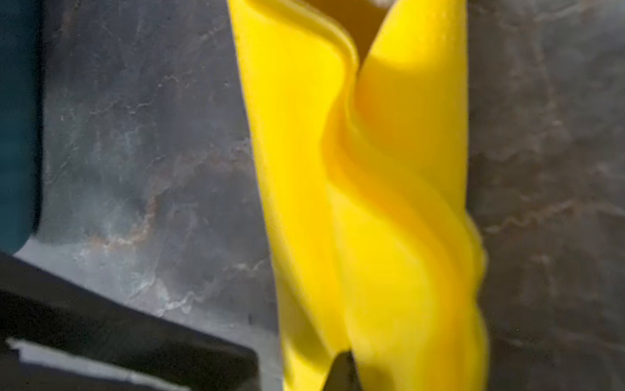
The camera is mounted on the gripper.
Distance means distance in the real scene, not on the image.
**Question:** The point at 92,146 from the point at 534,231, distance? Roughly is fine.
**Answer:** 0.21 meters

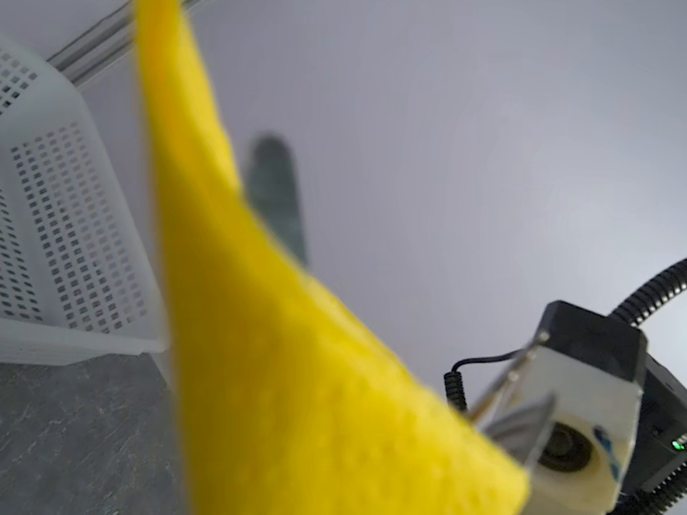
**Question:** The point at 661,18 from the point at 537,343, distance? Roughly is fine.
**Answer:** 0.71 meters

